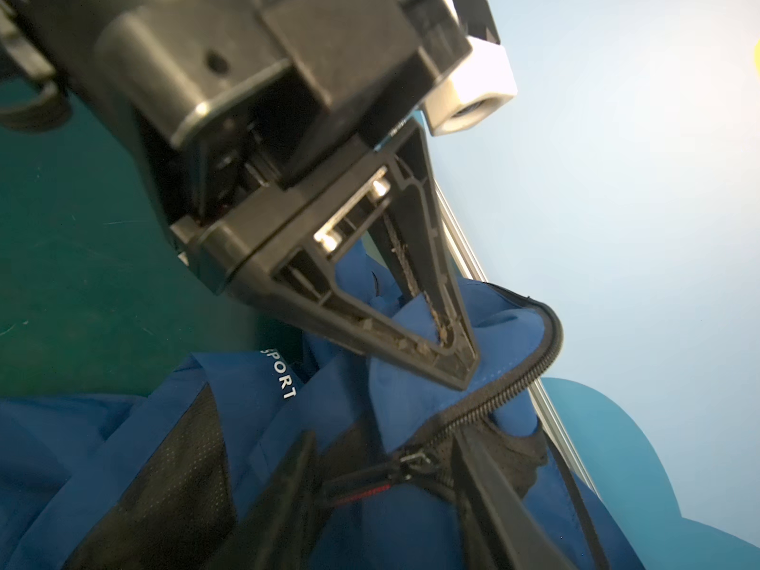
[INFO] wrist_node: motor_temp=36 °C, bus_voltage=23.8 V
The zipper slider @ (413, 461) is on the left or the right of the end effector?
right
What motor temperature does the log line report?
The log line reports a motor temperature of 36 °C.
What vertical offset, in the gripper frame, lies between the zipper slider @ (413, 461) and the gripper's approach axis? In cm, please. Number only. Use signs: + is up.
-1.6
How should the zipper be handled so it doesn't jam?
Hold the fabric taut and pull the zipper tab gently along the line of the teeth.
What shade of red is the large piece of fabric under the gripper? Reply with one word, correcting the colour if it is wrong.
Blue
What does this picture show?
A black robotic gripper is positioned over a crumpled piece of blue fabric with a dark zipper, with a dark green surface and a pale blue background around it.
